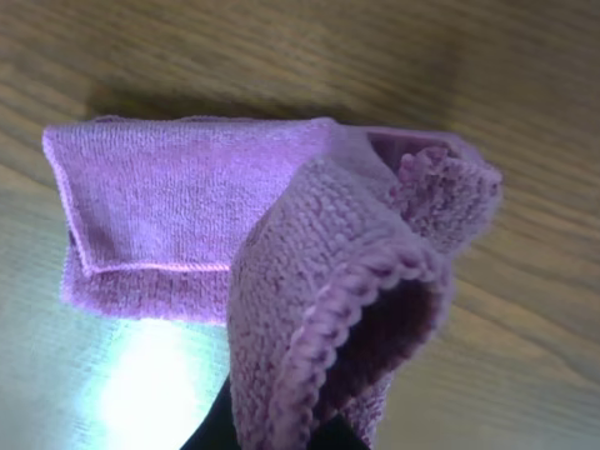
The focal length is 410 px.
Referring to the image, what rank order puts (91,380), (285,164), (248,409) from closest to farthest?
(248,409)
(285,164)
(91,380)

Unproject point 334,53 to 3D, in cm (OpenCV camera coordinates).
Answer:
(1.7, -8.4, 20.0)

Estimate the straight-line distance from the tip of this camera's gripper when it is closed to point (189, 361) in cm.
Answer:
14.6

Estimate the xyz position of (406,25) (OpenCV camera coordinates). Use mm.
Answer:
(51, -97, 200)

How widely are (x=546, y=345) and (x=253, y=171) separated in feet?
0.65

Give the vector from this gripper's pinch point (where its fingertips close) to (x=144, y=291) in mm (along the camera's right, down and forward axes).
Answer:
(-56, -7, 66)

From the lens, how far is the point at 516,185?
21.7 centimetres

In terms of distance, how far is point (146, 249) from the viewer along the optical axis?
15.4 centimetres

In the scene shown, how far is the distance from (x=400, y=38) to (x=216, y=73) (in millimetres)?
91

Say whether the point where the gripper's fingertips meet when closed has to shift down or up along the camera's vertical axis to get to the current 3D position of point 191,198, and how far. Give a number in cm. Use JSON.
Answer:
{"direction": "up", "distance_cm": 4.4}

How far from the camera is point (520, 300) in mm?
228

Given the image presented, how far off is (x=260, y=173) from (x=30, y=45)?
14.6 centimetres

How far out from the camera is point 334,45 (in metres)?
0.20

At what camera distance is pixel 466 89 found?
207mm

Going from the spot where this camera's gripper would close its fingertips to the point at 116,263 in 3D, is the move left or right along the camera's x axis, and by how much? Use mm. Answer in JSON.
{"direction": "left", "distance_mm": 65}

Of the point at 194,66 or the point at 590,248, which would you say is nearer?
the point at 194,66

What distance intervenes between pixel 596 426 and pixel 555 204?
0.437 feet

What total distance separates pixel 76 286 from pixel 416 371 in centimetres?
18.1

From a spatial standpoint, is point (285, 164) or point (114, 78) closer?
point (285, 164)

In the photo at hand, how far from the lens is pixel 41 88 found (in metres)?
0.19

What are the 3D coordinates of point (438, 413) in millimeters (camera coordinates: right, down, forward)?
(78, 107, 237)

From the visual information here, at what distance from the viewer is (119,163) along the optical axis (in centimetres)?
13.7

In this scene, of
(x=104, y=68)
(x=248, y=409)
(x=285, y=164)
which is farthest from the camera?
(x=104, y=68)

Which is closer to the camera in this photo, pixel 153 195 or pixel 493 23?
pixel 153 195

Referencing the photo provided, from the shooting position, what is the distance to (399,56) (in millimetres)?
202

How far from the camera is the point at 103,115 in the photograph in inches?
7.78

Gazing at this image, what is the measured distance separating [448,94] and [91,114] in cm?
17.9
